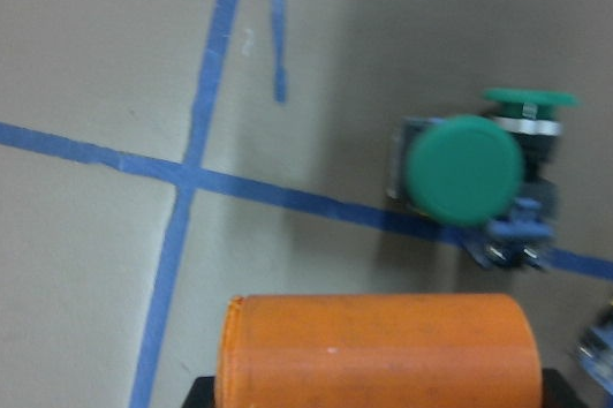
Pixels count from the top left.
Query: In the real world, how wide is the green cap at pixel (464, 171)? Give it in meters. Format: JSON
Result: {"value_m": 0.040}
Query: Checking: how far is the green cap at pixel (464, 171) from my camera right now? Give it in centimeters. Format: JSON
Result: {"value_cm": 18.1}
